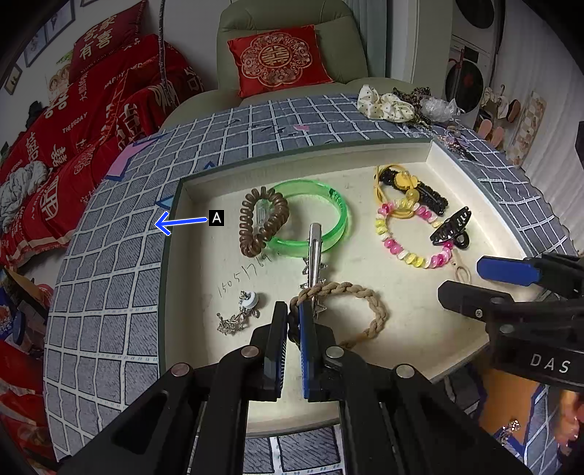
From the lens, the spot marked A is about 206 millimetres away.
